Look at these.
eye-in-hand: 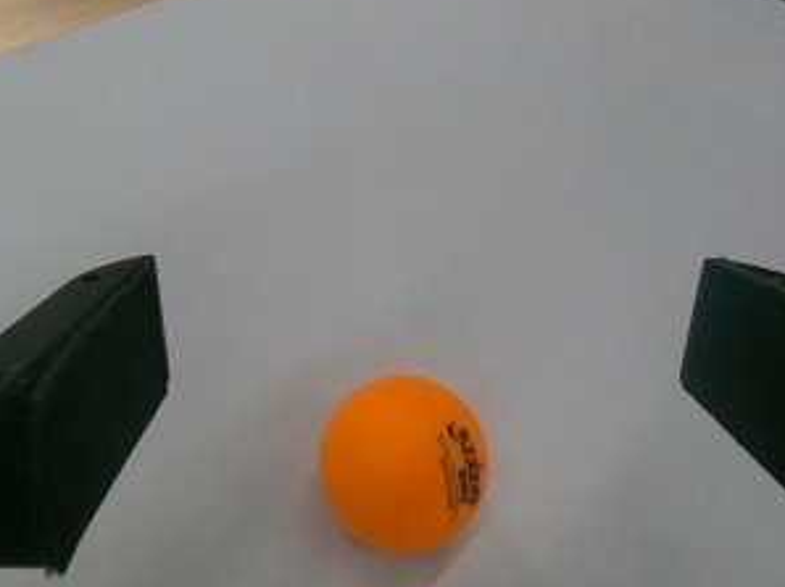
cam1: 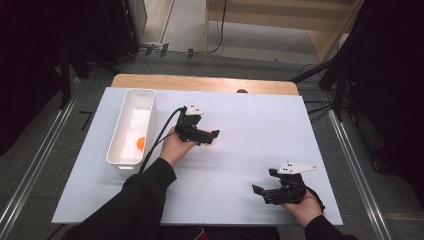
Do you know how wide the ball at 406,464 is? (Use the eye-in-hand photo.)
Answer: Just about 3.8 centimetres.
